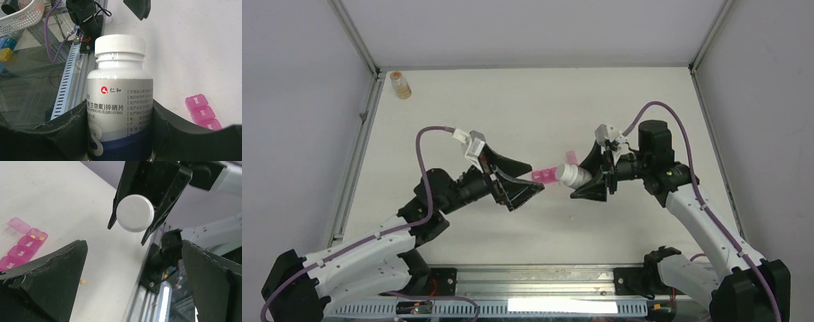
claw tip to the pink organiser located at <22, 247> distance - 29.2 cm
